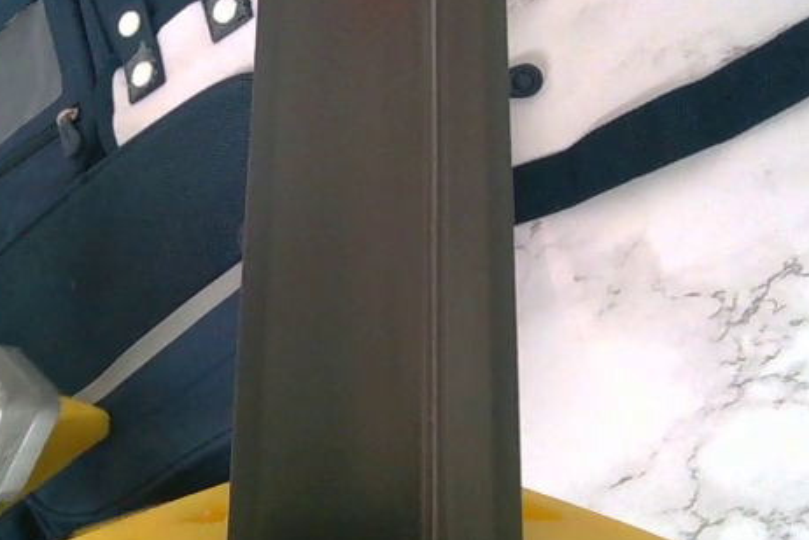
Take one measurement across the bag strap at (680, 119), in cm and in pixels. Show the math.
Actual size ≈ 2.5 cm
Endpoints: (667, 92), (697, 152)
Size in the image = √((697 - 667)² + (152 - 92)²) = 67 px
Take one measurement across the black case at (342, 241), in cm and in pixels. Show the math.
Actual size ≈ 2.6 cm
Endpoints: (246, 241), (512, 241)
Size in the image = 512 - 246 = 266 px
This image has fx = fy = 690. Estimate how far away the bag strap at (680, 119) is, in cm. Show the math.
Depth = focal length × actual size / size in the image = 690 × 2.5 / 67 = 25.7 cm
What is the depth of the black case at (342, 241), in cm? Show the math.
Depth = focal length × actual size / size in the image = 690 × 2.6 / 266 = 6.7 cm
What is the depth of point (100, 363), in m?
0.335
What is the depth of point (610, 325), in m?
0.254
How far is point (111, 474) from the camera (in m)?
0.329
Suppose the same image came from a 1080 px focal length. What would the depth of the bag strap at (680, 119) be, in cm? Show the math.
Depth = focal length × actual size / size in the image = 1080 × 2.5 / 67 = 40.3 cm
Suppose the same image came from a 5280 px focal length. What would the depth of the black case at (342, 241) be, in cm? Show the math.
Depth = focal length × actual size / size in the image = 5280 × 2.6 / 266 = 51.6 cm
